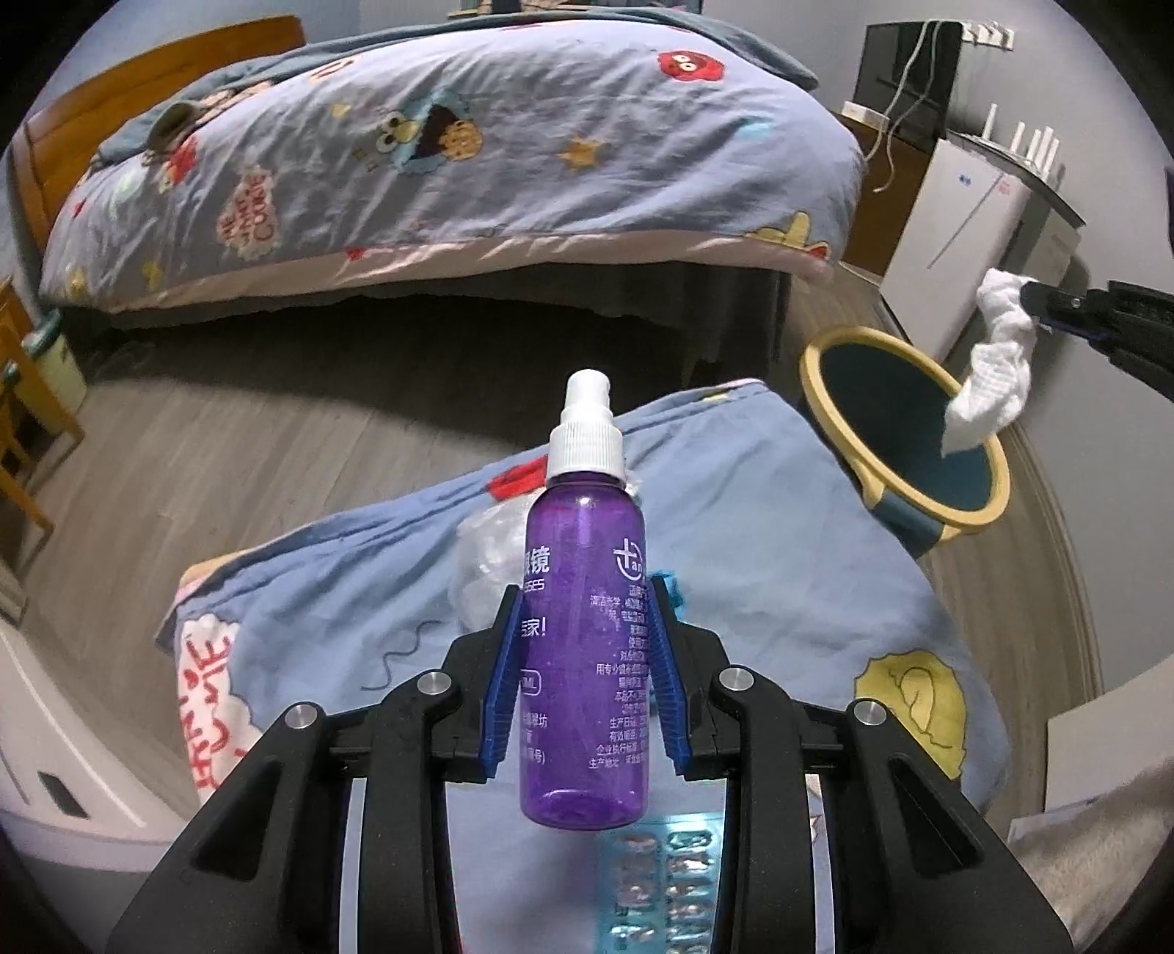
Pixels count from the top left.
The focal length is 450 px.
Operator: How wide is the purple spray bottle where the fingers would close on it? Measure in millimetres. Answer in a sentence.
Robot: The real-world width of the purple spray bottle is close to 32mm.
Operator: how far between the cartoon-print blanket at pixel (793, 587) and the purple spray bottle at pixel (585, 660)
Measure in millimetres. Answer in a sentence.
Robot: As the crow flies, the cartoon-print blanket to the purple spray bottle is 221mm.
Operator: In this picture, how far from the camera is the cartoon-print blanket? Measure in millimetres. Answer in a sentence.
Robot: The photo places the cartoon-print blanket at a depth of 267mm.
